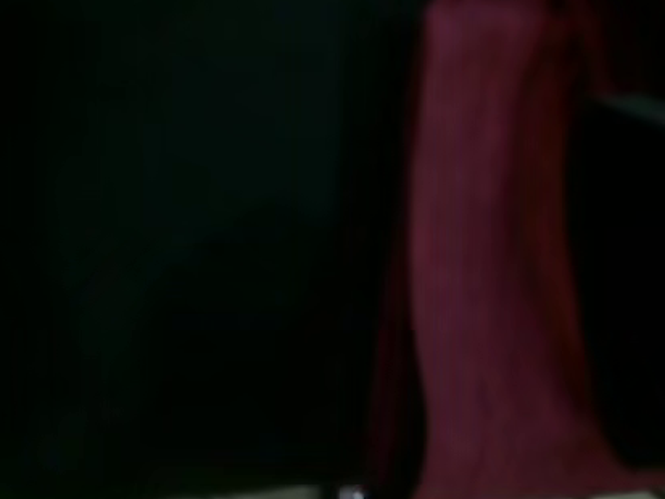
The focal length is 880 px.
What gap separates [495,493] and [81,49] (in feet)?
0.39

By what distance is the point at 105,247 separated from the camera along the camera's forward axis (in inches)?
5.95

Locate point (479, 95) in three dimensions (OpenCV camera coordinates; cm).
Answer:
(2.7, -2.9, 16.5)

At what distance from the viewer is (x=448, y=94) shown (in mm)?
163

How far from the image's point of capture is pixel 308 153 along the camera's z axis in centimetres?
16.0

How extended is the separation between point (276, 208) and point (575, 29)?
2.68 inches

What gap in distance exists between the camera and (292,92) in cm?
15.7

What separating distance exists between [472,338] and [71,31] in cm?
9.3

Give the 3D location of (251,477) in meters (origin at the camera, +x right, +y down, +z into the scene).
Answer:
(-0.016, 0.043, 0.170)

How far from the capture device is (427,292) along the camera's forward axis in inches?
6.56

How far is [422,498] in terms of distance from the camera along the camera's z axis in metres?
0.17

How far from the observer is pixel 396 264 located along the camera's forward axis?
16.7 centimetres

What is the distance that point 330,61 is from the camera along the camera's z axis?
158mm

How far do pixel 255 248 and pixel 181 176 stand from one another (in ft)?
0.06

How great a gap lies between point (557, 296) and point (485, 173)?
0.03m

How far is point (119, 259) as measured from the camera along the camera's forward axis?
0.500 feet

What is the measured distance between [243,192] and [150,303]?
2.6 cm

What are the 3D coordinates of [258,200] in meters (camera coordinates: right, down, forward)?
(-0.014, -0.009, 0.158)
